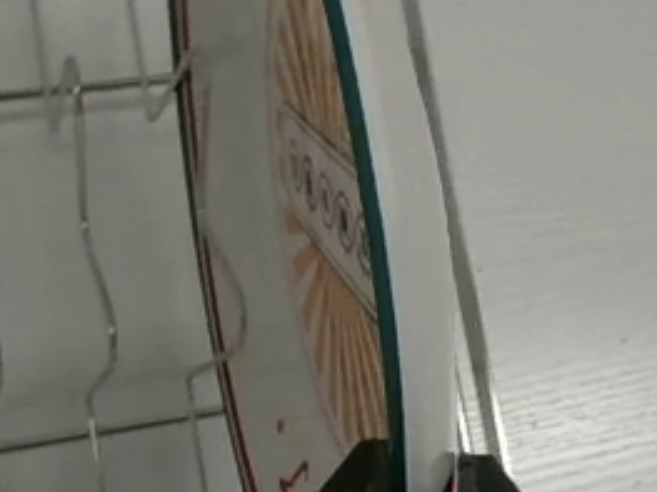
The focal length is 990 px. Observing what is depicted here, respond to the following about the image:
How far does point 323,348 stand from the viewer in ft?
0.65

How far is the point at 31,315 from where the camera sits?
13.00 inches

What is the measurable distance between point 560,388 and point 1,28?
0.23 metres

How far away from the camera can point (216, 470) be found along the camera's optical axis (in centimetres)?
32.4

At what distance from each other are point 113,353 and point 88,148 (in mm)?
71

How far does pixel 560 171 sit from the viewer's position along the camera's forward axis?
35.8 centimetres

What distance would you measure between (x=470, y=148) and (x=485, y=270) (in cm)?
4.5

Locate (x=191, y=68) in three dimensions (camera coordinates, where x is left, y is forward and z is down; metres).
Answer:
(0.033, 0.251, -0.043)

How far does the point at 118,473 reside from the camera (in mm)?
321

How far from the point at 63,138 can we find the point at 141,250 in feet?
0.15

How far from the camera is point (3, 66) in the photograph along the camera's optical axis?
13.71 inches

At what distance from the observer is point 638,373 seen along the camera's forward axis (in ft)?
1.12

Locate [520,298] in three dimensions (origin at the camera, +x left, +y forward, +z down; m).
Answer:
(-0.069, 0.346, 0.019)

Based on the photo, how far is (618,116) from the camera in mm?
365

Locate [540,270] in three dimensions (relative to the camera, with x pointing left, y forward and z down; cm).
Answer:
(-7.6, 34.8, 0.9)

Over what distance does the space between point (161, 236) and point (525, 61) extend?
0.15m

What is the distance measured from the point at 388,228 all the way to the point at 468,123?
23.9 cm

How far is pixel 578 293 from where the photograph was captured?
1.141 ft
